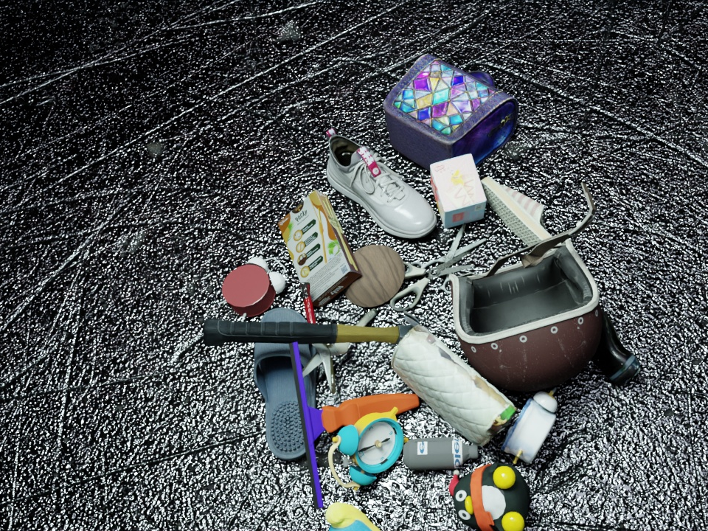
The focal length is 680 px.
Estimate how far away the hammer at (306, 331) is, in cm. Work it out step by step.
Opposite edges: (202, 331), (408, 331)
Actual span across the line of sight ≈ 31.5 cm
Span in the image = 408 - 202 = 206 px
Distance = focal length × actual span / span in the image = 680 × 31.5 / 206 = 104.0 cm
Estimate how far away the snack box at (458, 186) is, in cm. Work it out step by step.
Opposite edges: (449, 158), (467, 223)
Actual span across the line of sight ≈ 12.0 cm
Span in the image = √((467 - 449)² + (223 - 158)²) = 67 px
Distance = focal length × actual span / span in the image = 680 × 12.0 / 67 = 121.8 cm
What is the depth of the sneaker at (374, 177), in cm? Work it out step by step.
Opposite edges: (326, 134), (435, 226)
Actual span across the line of sight ≈ 25.9 cm
Span in the image = √((435 - 326)² + (226 - 134)²) = 143 px
Distance = focal length × actual span / span in the image = 680 × 25.9 / 143 = 123.2 cm
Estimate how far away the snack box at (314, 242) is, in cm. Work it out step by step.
Opposite edges: (303, 198), (342, 292)
Actual span across the line of sight ≈ 18.0 cm
Span in the image = √((342 - 303)² + (292 - 198)²) = 102 px
Distance = focal length × actual span / span in the image = 680 × 18.0 / 102 = 120.0 cm
